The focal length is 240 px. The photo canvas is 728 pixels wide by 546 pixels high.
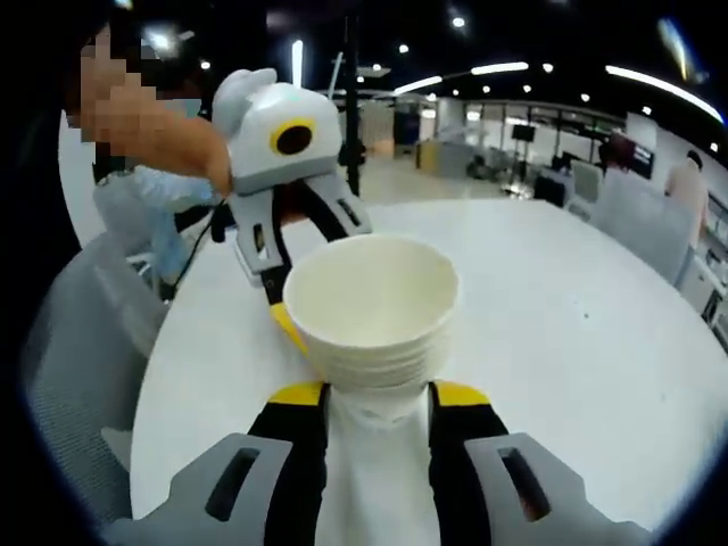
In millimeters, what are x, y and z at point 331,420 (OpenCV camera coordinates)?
(-36, 117, 169)

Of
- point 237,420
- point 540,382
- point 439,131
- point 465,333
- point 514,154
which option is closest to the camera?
point 237,420

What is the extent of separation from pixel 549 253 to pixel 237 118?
21.82 inches

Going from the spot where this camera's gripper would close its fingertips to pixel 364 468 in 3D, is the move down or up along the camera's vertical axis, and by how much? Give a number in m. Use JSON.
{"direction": "down", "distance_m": 0.085}

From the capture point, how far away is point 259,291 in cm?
30.9

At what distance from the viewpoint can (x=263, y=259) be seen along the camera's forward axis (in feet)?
0.466

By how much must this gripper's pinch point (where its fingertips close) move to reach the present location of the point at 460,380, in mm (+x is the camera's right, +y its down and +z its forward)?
(67, 42, 73)

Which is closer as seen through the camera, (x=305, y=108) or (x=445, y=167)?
(x=305, y=108)

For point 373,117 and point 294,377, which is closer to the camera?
point 294,377

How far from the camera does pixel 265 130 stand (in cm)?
10.6

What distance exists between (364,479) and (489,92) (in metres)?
6.444

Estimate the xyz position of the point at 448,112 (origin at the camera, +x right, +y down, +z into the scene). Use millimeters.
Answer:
(1755, -3994, 4680)

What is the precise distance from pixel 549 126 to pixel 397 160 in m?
3.969

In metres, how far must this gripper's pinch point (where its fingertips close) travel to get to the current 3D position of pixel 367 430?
0.077

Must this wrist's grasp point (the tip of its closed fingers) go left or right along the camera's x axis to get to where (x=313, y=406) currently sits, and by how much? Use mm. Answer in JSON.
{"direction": "left", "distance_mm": 36}

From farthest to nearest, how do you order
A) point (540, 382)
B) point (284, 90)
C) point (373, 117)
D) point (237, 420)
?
point (373, 117), point (540, 382), point (237, 420), point (284, 90)

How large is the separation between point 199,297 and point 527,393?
43.6cm

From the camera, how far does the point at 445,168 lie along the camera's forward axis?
15.476 ft

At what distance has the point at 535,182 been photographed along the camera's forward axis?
138.04 inches

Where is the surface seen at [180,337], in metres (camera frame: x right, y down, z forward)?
(-0.251, 0.078, 0.226)

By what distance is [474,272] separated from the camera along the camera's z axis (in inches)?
13.83

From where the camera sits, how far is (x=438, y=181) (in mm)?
4476

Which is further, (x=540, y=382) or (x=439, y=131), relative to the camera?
(x=439, y=131)

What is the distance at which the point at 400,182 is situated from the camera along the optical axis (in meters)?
4.230

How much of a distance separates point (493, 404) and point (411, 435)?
79mm

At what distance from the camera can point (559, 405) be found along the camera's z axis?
159mm

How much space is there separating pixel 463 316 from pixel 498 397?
112 millimetres
